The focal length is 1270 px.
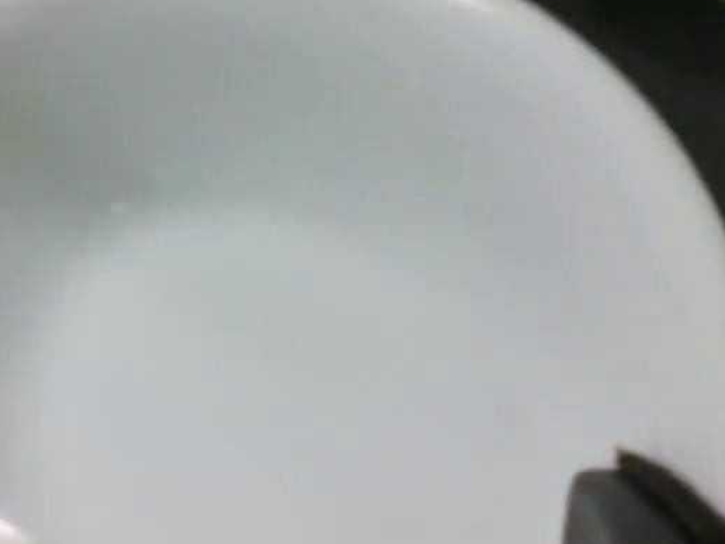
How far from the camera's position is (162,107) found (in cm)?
13.1

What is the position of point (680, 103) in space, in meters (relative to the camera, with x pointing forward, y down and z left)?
(0.156, -0.020, -0.037)

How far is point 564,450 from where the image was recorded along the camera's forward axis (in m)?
0.133

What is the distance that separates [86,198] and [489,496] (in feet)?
0.179

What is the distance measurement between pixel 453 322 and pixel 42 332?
4.7cm

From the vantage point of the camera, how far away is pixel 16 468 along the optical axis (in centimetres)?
14.5

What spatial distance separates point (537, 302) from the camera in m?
0.132

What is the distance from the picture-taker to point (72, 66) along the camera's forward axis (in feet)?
0.420

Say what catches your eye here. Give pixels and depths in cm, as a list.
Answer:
- plate (215, 311): 14.3 cm

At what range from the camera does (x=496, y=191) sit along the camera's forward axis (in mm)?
129

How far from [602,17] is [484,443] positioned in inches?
2.08

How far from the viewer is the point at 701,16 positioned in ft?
0.501

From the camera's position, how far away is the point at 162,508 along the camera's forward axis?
0.479 ft

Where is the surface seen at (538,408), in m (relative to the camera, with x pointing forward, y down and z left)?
(0.134, 0.014, -0.018)

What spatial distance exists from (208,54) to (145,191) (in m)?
0.021
